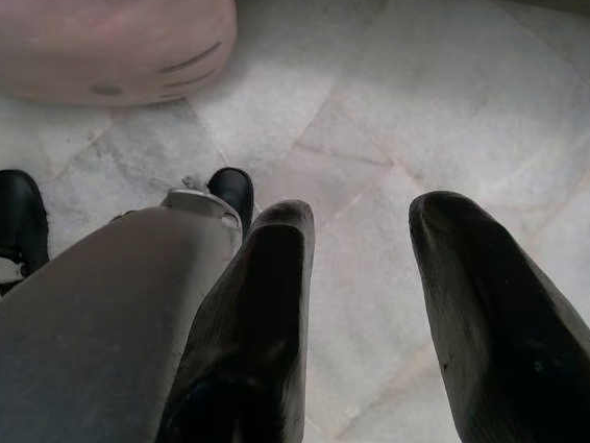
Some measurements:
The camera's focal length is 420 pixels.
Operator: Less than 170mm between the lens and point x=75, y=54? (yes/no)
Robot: no
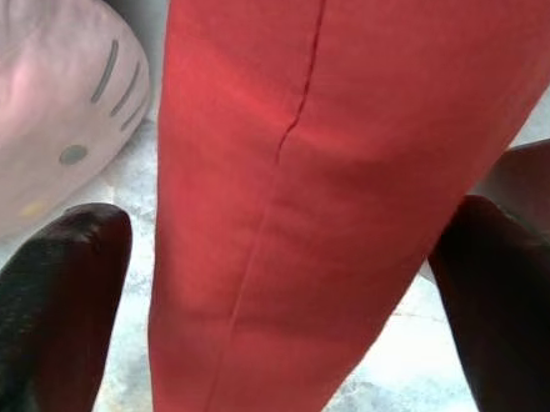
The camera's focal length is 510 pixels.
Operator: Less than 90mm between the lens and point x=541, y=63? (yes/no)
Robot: yes
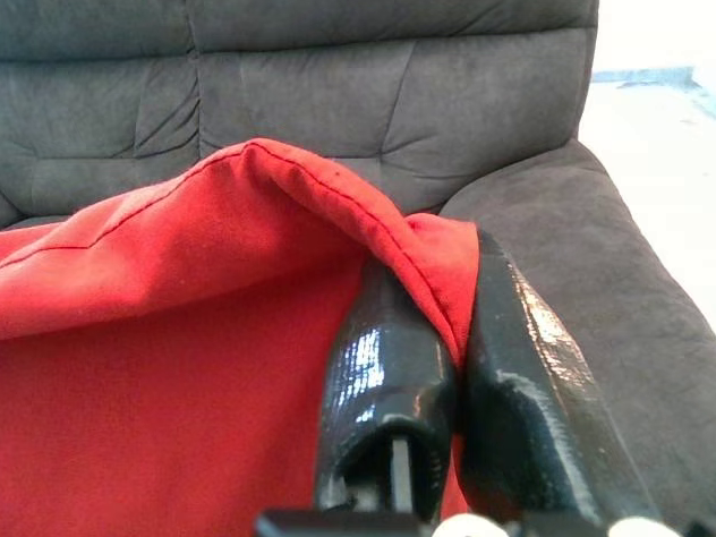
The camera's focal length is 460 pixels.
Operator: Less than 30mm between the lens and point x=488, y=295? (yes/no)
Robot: no
